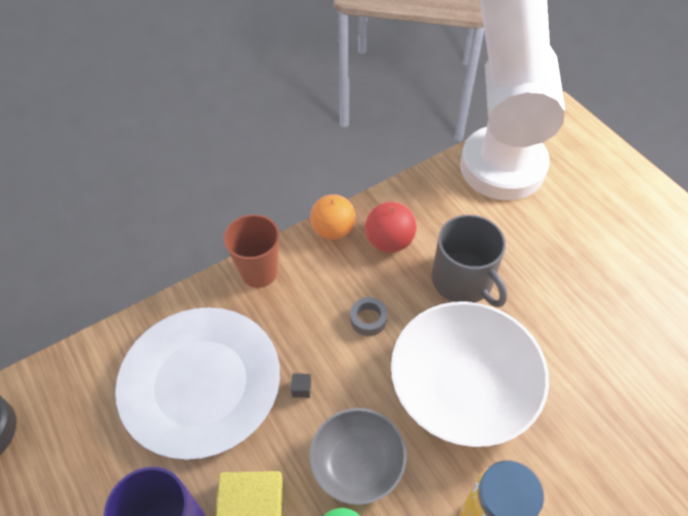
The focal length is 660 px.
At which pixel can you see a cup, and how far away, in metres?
(254, 243), 0.899 metres

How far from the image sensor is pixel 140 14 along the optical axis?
8.310ft

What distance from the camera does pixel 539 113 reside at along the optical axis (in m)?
0.85

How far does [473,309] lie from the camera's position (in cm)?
82.8

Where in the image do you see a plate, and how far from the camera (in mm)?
[198,383], 817 mm

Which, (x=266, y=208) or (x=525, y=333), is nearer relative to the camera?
(x=525, y=333)

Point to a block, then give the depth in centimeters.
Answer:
[301, 385], 79.4 centimeters

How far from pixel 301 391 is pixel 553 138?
0.58 metres

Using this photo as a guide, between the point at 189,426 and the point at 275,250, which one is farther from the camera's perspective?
the point at 275,250

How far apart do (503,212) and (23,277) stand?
144.4cm

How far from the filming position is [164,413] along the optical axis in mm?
796

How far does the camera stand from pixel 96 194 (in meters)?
2.03

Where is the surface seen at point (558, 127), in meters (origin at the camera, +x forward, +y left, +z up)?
(0.866, -0.283, 0.172)

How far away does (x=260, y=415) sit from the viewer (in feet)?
2.56

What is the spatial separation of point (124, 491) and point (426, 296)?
44.1 cm

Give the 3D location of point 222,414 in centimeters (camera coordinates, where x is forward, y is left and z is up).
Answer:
(79.4, 14.5, -18.7)

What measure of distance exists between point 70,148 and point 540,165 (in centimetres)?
166.4

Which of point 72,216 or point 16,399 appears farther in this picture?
point 72,216

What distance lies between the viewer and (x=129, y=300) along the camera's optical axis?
1.81 metres

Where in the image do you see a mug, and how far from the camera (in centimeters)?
(469, 250), 91.8 centimeters

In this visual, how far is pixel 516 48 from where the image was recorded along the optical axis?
789 millimetres
